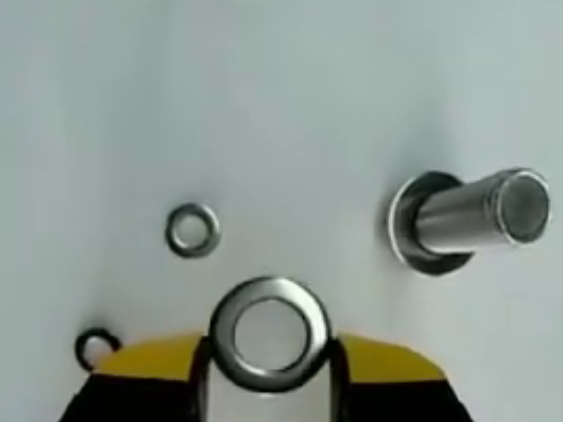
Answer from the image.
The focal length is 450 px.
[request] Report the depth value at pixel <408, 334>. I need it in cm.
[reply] 15.2 centimeters
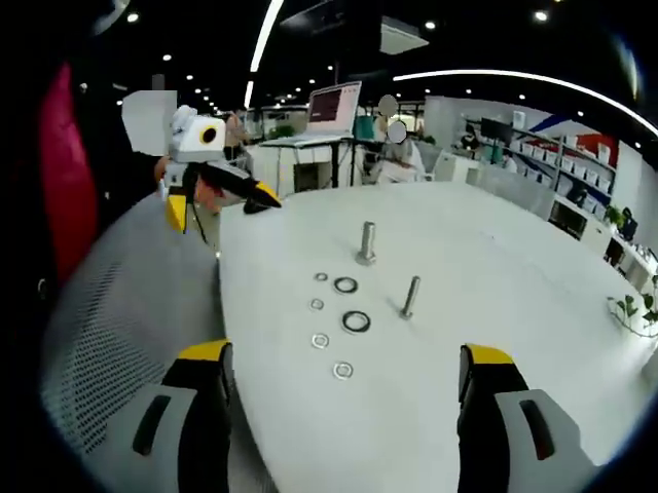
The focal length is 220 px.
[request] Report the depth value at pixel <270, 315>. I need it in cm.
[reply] 25.2 centimeters
